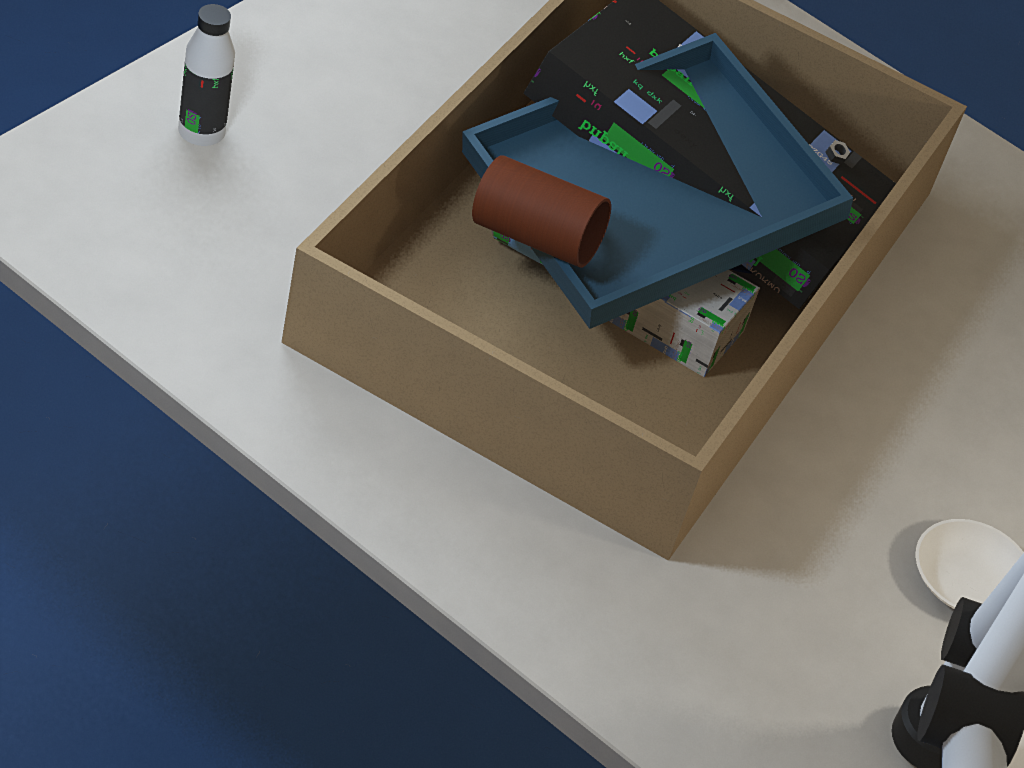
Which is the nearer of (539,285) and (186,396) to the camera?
(186,396)

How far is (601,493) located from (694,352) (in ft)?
0.70

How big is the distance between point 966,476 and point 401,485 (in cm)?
52.7

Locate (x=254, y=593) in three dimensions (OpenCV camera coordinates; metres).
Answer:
(-0.298, 0.243, 2.712)

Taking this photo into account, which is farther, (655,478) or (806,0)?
(806,0)

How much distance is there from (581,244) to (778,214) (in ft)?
0.64

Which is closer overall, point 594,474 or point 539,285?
point 594,474

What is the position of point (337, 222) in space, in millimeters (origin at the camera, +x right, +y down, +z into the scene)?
(-152, -141, 2042)

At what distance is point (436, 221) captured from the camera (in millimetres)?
2237

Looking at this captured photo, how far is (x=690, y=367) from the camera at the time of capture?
7.097ft

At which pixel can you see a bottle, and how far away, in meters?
(207, 78), 2.191 meters

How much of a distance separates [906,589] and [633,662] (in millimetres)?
270

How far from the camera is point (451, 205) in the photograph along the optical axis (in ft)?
7.40

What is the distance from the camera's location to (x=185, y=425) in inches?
80.47

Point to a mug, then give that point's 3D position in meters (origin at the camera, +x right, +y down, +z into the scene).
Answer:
(541, 211), at (0.026, -0.152, 2.063)

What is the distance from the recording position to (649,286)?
2083 mm

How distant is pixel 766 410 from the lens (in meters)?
2.10

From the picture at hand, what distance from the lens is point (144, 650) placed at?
103.58 inches

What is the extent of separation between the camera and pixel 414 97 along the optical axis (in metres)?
2.36
